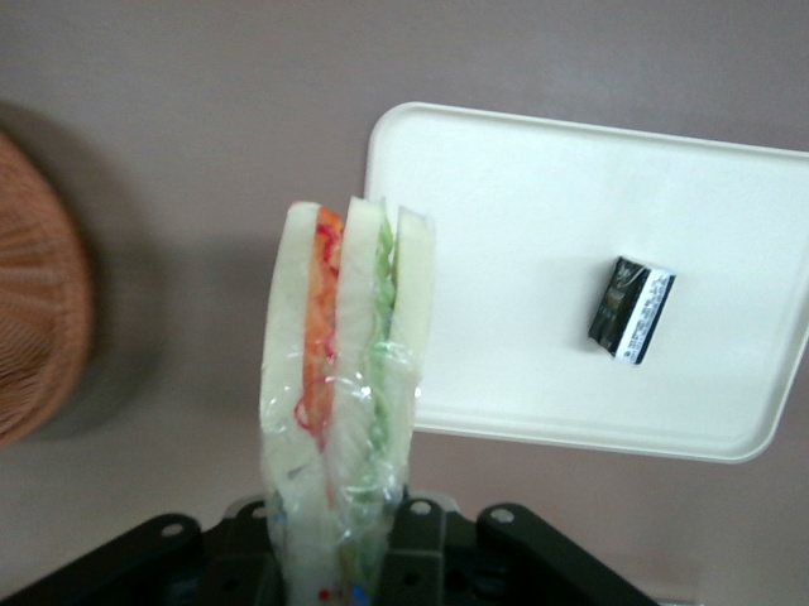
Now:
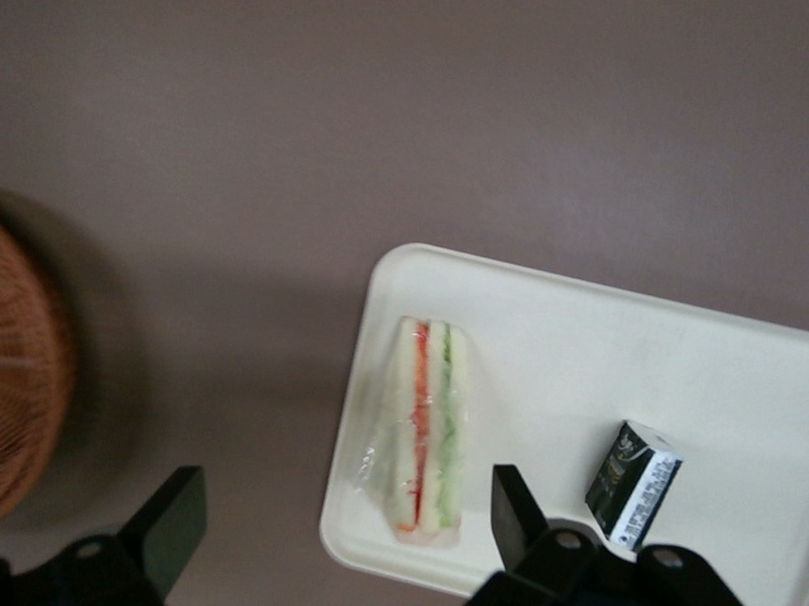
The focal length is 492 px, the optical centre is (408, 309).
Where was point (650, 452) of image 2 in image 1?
[646, 271]
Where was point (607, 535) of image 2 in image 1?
[613, 354]
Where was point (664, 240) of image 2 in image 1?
[647, 75]
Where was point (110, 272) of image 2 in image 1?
[107, 169]
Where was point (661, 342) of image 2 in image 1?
[649, 177]
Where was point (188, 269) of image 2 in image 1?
[186, 157]
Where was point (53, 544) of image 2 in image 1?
[97, 443]
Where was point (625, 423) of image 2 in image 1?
[620, 258]
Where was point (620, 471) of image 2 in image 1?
[620, 296]
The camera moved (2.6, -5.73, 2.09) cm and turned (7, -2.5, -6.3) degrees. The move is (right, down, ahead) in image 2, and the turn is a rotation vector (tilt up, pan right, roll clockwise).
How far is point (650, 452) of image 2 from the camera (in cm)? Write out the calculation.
In image 1: (646, 271)
Lens distortion: small
With the camera's turn undone = (646, 271) rotated by (-7, 2.5, 6.3) degrees = (673, 359)
Parallax in y = 359 - 452 = -93 px
Pixels from centre = 359 - 309 = 50 px
Depth = (focal length · move down - pixels from centre · move ahead) / parallax = (492 · (-5.73) - 50 · 2.09) / (-93) = (-2819.16 - 104.5) / (-93) = -2923.66 / (-93) = 31.4 cm
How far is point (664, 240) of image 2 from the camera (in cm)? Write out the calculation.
In image 1: (647, 75)
Lens distortion: small
With the camera's turn undone = (647, 75) rotated by (-7, 2.5, 6.3) degrees = (683, 168)
Parallax in y = 168 - 240 = -72 px
Pixels from centre = 168 - 309 = -141 px
Depth = (focal length · move down - pixels from centre · move ahead) / parallax = (492 · (-5.73) - (-141) · 2.09) / (-72) = (-2819.16 - (-294.69)) / (-72) = -2524.47 / (-72) = 35.1 cm
